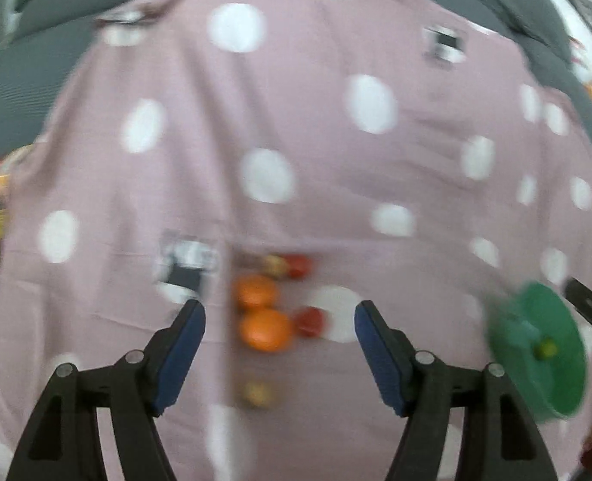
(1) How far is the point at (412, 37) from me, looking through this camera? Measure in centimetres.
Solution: The distance between the lens and the point at (412, 37) is 24.0cm.
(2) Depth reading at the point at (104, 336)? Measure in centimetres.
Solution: Relative to the camera, the point at (104, 336) sits at a depth of 19.8cm.
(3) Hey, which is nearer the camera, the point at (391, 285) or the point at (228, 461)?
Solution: Between the point at (228, 461) and the point at (391, 285), the nearer to the camera turns out to be the point at (228, 461).
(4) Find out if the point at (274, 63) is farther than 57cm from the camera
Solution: No
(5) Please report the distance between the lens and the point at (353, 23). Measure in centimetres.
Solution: From the lens, the point at (353, 23) is about 23.5cm away.
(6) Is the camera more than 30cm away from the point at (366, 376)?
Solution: No
